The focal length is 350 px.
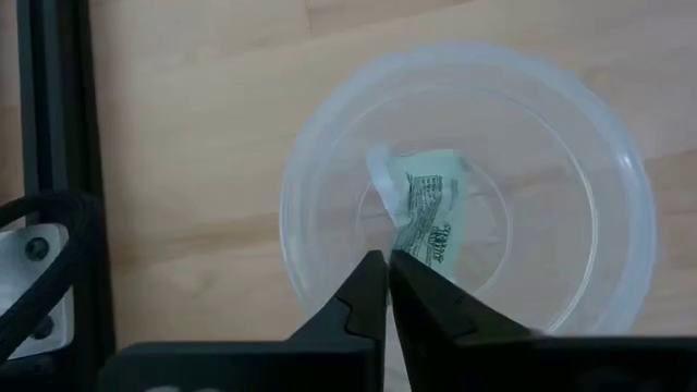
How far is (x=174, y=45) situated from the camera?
17.6 centimetres

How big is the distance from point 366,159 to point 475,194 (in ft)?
0.165

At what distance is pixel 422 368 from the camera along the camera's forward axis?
7.6 cm

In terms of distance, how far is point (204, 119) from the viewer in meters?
0.169

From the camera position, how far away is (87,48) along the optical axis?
0.176 m

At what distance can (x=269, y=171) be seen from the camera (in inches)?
6.41

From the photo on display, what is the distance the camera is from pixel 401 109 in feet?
0.537

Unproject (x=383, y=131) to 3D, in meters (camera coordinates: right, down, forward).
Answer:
(0.015, -0.032, 0.163)

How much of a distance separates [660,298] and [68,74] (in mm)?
278

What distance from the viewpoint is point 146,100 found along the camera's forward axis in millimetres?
173

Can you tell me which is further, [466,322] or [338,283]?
[338,283]

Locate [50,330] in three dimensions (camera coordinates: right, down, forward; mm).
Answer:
(-115, 50, 133)

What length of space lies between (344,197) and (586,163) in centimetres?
10.7

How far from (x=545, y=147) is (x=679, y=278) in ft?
0.244

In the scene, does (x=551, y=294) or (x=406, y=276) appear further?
(x=551, y=294)

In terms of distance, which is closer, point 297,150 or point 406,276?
point 406,276

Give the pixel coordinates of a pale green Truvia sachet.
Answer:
(427,212)

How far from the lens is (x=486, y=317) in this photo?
65mm
